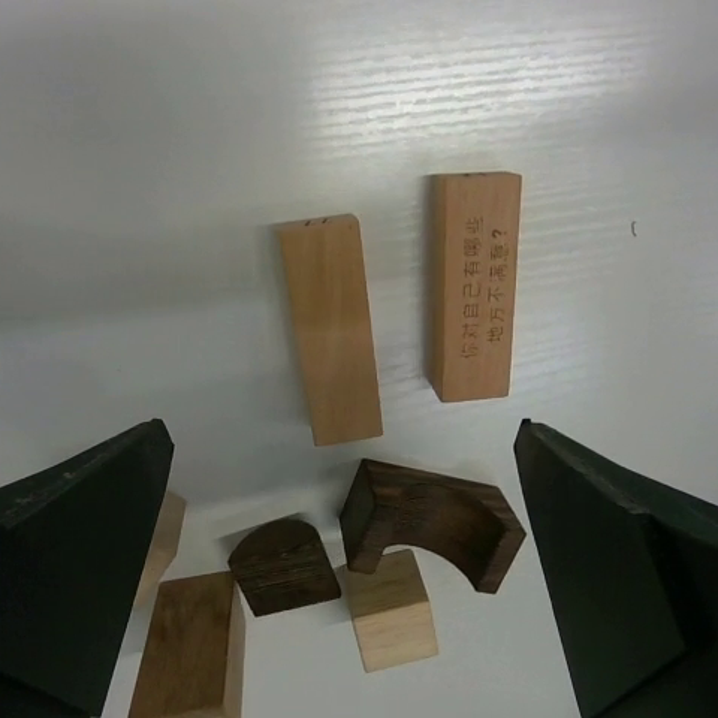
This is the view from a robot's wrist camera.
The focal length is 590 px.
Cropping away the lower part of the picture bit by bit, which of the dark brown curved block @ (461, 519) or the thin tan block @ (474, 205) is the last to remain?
The thin tan block
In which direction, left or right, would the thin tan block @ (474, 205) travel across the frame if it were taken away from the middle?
Right
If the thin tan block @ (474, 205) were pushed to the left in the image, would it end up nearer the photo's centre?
Yes
